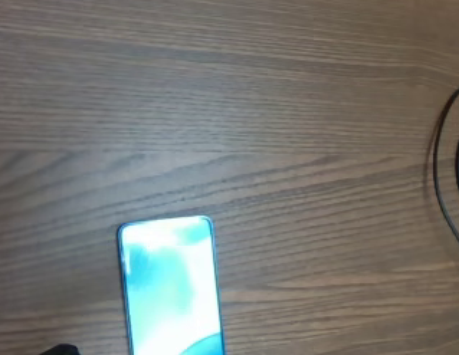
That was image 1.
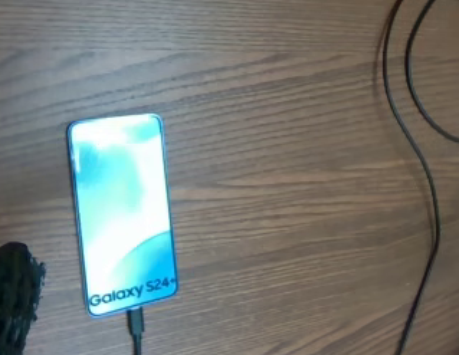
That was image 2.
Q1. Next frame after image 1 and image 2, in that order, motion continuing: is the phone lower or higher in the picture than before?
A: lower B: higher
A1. B

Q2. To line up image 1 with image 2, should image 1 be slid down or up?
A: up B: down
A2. A

